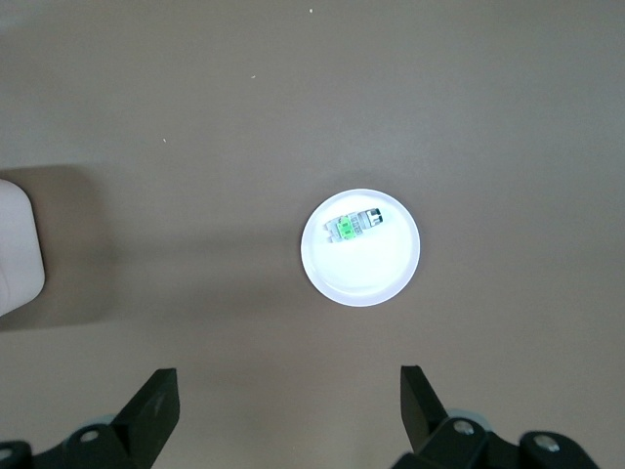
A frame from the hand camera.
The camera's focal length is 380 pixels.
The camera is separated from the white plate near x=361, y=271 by 61 cm.
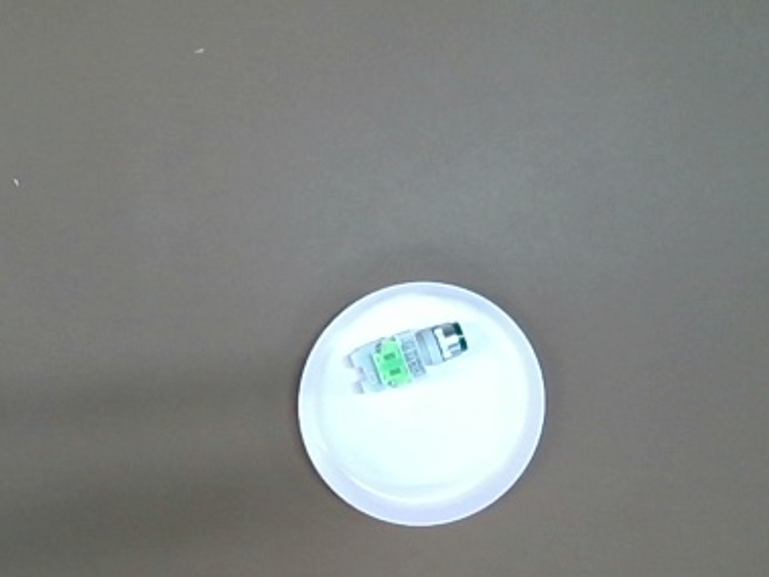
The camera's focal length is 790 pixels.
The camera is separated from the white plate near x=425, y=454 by 61 cm.
